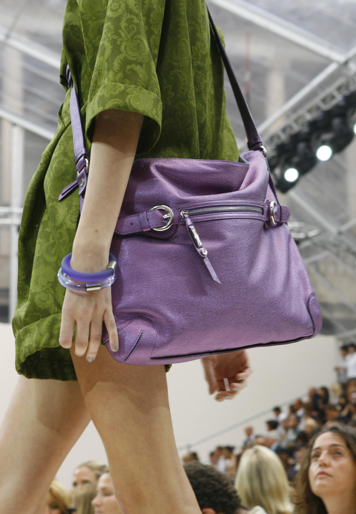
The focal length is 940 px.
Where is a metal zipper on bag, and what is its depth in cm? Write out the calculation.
Pixel: (221, 209)
Opposite edges: (180, 211), (261, 208)
Apparent size = √((261 - 180)² + (211 - 208)²) = 81 px
Physical size ≈ 14.1 cm
Distance from the camera = focal length · physical size / apparent size = 940 · 14.1 / 81 = 163.6 cm
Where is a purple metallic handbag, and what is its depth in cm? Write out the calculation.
Pixel: (203, 256)
Opposite edges: (69, 71), (239, 348)
Apparent size = √((239 - 69)² + (348 - 71)²) = 325 px
Physical size ≈ 55.8 cm
Distance from the camera = focal length · physical size / apparent size = 940 · 55.8 / 325 = 161.4 cm
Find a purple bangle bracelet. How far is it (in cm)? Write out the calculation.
Pixel: (89, 275)
Opposite edges: (62, 269), (115, 271)
Apparent size = √((115 - 62)² + (271 - 269)²) = 53 px
Physical size ≈ 8.6 cm
Distance from the camera = focal length · physical size / apparent size = 940 · 8.6 / 53 = 152.5 cm
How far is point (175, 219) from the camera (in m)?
1.593
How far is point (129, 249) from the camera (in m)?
1.587
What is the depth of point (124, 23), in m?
1.579
